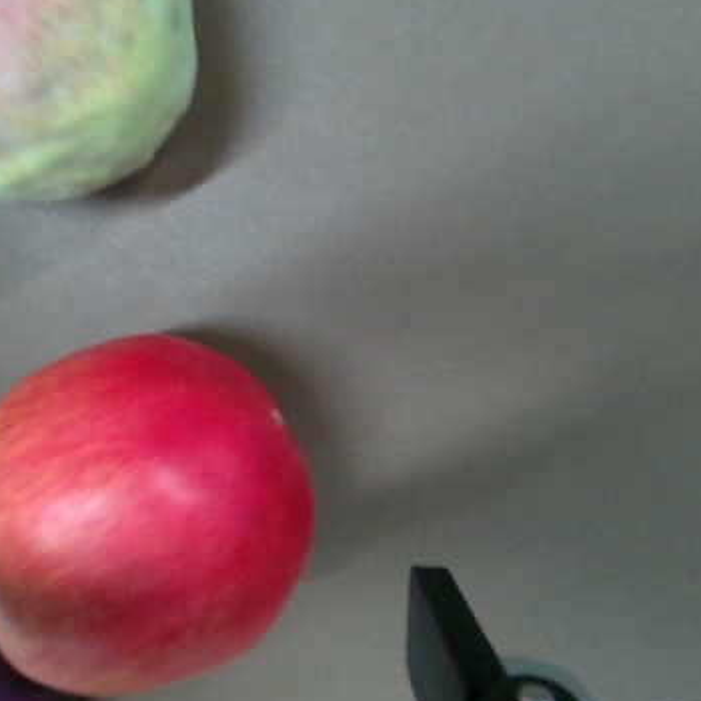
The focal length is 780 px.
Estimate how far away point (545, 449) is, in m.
0.198
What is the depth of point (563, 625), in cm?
20.2
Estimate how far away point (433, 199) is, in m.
0.196
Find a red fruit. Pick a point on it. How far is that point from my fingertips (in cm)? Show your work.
Where the fingertips would meet: pixel (188, 581), depth ≈ 16.4 cm
Red fruit: pixel (129, 511), depth ≈ 15.1 cm
Ahead = object depth − fingertip depth = 15.1 − 16.4 = -1.3 cm
Right of the fingertips ≈ -1.1 cm
Down from the fingertips ≈ -1.8 cm
Distance = √(ahead² + right² + down²) = √((-1.3)² + (-1.1)² + (-1.8)²) = 2.5 cm
